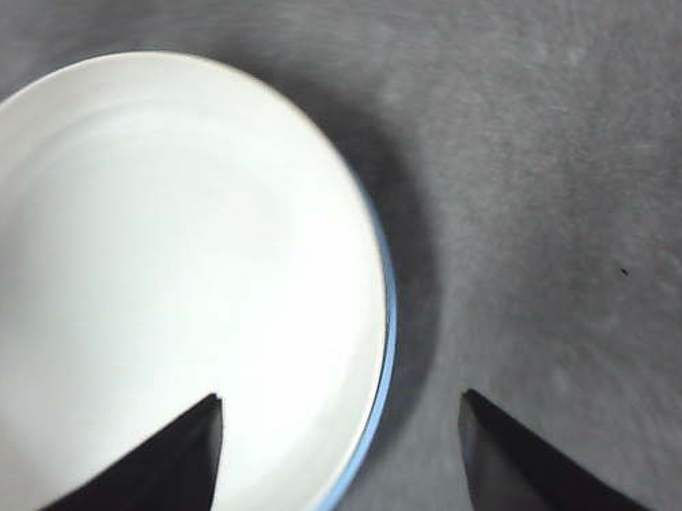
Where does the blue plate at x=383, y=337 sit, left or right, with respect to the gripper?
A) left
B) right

B

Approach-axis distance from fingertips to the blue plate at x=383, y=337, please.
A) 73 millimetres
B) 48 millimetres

A

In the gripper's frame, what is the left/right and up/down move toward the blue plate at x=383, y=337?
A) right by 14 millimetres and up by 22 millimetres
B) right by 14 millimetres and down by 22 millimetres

B

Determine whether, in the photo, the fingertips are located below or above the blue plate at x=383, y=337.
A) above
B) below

B

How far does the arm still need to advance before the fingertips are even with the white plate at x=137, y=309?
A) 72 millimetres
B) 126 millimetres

B

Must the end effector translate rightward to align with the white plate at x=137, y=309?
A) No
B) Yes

A

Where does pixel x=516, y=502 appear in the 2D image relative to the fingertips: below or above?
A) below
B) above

A

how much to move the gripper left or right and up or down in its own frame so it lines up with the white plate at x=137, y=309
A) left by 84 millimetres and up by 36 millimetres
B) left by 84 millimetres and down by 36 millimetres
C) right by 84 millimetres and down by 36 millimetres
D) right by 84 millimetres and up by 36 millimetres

B

